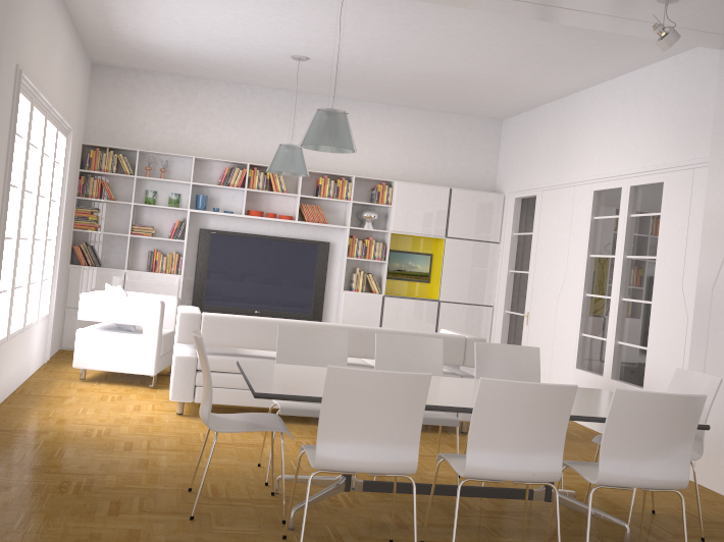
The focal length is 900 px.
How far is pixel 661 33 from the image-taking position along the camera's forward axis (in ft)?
19.3

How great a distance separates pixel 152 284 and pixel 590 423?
17.6 ft

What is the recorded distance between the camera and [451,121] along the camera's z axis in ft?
39.5

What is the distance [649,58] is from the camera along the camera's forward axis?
8.20 m

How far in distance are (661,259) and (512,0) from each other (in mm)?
2867

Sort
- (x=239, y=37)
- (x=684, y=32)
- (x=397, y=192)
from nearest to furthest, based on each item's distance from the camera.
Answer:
(x=684, y=32) < (x=239, y=37) < (x=397, y=192)

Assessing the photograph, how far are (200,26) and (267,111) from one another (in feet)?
9.52

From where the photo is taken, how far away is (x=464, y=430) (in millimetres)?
7854

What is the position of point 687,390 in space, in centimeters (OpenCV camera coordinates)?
(198, 73, 552)

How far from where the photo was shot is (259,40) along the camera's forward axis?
899cm

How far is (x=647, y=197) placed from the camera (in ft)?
27.4

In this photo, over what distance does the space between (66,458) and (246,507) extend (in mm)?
1363

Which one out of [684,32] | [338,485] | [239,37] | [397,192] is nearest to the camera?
[338,485]

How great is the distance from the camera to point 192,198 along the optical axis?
11.3 m

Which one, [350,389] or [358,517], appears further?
[358,517]

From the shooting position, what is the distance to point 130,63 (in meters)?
10.8

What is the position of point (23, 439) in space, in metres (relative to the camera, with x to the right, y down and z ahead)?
(-2.23, 1.11, 5.96)

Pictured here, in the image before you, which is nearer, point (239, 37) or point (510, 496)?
point (510, 496)

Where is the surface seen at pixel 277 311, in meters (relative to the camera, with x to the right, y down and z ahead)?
(-1.07, 0.51, 11.48)

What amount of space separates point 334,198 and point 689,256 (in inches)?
198

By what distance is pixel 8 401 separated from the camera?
7188 mm

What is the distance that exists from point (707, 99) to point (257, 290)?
19.6 ft

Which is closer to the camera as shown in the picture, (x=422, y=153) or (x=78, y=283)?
(x=78, y=283)
